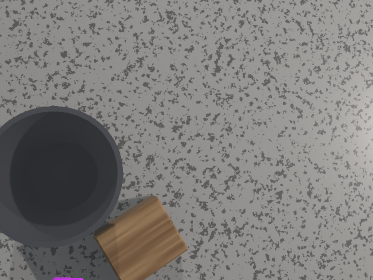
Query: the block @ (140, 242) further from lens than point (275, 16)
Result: no
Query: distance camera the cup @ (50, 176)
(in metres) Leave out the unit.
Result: 0.333
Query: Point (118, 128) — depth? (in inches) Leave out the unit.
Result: 13.7
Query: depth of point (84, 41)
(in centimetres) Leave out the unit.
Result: 34.8
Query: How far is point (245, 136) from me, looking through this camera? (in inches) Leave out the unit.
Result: 14.3
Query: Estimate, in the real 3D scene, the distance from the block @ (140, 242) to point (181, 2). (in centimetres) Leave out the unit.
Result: 18.5
